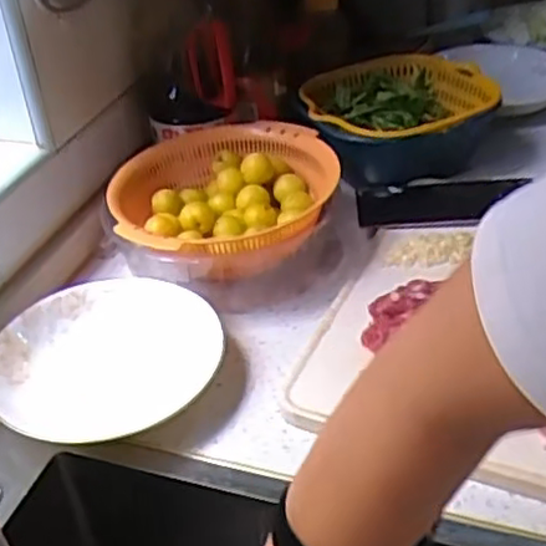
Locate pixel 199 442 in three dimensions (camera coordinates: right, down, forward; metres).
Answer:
(-0.058, 0.133, 0.616)

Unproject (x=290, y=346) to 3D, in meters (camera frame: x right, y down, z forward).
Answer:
(0.015, 0.065, 0.705)

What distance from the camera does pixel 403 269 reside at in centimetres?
76.7

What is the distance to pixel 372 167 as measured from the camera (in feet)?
2.946

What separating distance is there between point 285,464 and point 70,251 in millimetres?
370

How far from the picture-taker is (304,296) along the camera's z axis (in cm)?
76.6

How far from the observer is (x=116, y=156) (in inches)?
35.89

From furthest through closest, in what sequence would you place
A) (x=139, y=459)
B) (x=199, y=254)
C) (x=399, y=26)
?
(x=399, y=26), (x=199, y=254), (x=139, y=459)

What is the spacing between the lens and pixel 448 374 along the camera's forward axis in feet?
1.066

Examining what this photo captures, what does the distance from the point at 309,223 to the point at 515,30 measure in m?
0.699

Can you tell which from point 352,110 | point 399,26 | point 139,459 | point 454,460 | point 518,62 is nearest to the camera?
point 454,460

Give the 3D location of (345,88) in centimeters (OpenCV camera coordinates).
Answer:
(9.5, -24.4, 106.8)

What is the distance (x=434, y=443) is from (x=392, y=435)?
1.8 centimetres

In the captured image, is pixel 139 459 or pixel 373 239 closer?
pixel 139 459

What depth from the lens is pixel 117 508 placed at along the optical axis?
692 millimetres

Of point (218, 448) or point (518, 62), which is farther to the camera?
point (518, 62)

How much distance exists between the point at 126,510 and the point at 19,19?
463 mm

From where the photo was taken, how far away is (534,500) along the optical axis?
1.814 ft

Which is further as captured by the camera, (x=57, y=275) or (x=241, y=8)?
(x=241, y=8)

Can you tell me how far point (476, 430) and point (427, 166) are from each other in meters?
0.616

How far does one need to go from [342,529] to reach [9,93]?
605 mm

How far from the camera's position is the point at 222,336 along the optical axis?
2.284ft

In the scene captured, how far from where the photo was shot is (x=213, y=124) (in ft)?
2.987
